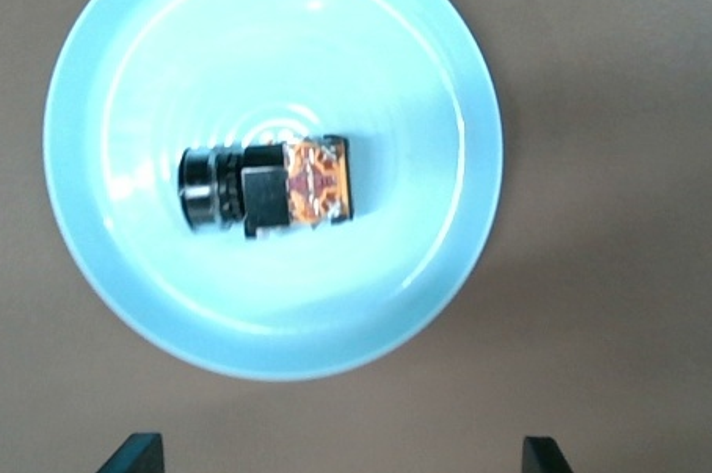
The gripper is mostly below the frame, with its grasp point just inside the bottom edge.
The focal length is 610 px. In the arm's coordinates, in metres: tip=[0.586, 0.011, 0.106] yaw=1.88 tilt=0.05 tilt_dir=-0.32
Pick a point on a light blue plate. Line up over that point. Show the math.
Light blue plate: at (253, 28)
Going straight down, the gripper lands at: (363, 357)
Offset right in the image: about -0.042 m
Offset up in the image: about 0.137 m
Image right, in the arm's axes = (cos(yaw), sin(yaw)) = (cos(1.88), sin(1.88)) = (-0.304, 0.953)
Image up, in the arm's axes = (-sin(yaw), cos(yaw)) = (-0.953, -0.304)
Move = offset right * image right + offset up * image up = -0.042 * (-0.304, 0.953) + 0.137 * (-0.953, -0.304) = (-0.118, -0.082) m
New position = tip + move = (0.586, 0.011) + (-0.118, -0.082) = (0.468, -0.071) m
Length of the move = sqrt((-0.118)^2 + (-0.082)^2) = 0.144 m
Already lined up (within 0.02 m)? 0.144 >= 0.02, so no
